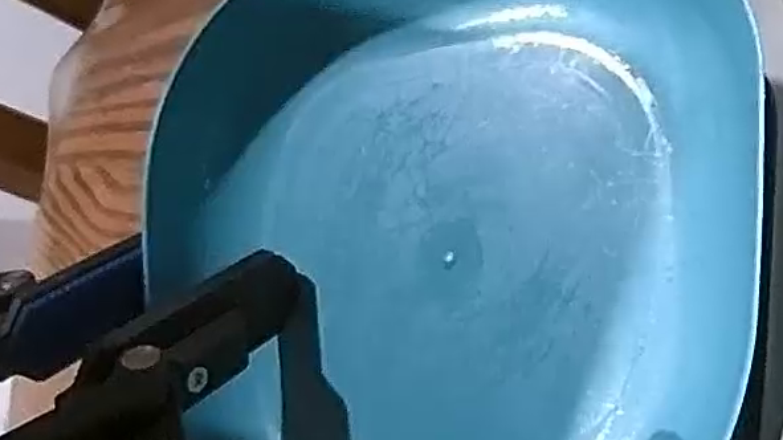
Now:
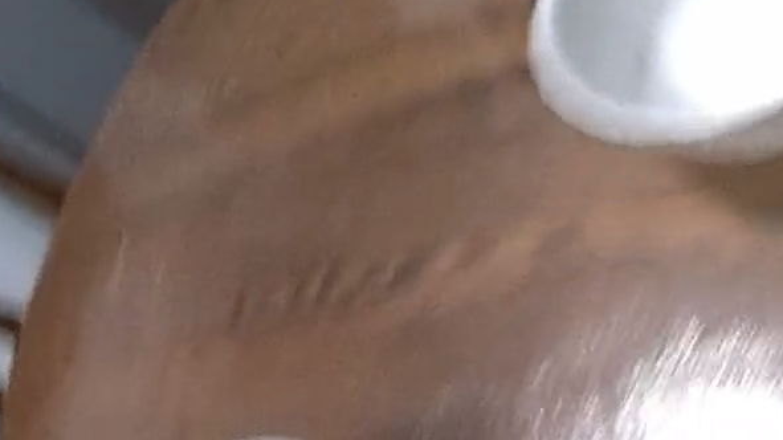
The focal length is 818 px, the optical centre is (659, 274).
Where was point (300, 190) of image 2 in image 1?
out of view
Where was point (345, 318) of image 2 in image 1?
out of view
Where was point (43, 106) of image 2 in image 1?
out of view
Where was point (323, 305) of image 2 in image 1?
out of view
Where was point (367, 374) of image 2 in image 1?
out of view
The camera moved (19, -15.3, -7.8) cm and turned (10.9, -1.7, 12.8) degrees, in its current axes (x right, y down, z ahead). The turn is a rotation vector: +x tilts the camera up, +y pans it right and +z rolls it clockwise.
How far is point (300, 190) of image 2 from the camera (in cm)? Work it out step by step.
Match in image 1: out of view, so can't triangulate
Depth by eye ≈ 33.2 cm
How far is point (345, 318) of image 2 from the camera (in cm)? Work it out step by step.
Match in image 1: out of view, so can't triangulate
Depth by eye ≈ 28.4 cm
